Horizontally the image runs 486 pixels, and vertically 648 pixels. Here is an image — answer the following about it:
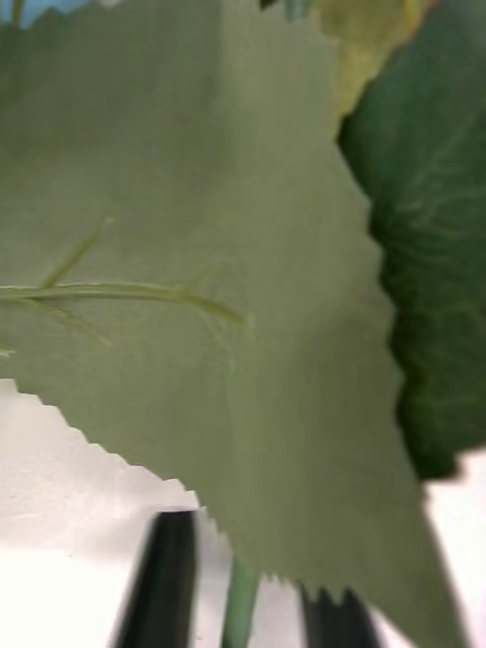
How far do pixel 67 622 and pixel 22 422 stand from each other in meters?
0.056

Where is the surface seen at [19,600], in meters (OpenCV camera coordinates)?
(-0.060, 0.075, 0.107)

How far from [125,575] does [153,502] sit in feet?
0.073

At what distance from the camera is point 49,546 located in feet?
0.345

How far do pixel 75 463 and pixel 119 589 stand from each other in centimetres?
3.7

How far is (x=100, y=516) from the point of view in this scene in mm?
103

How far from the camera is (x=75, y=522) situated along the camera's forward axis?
104mm

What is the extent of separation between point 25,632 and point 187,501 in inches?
2.43

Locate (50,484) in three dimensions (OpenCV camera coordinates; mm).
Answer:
(-49, 42, 103)

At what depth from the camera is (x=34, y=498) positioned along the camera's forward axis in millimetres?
104

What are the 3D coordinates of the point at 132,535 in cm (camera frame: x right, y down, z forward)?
(-2.8, 5.5, 10.3)

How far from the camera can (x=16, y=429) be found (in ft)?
0.336

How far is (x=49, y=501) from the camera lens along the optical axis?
0.104m

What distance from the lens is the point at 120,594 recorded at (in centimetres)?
10.5

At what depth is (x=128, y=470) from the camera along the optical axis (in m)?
0.101

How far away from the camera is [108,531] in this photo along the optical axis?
4.06 inches
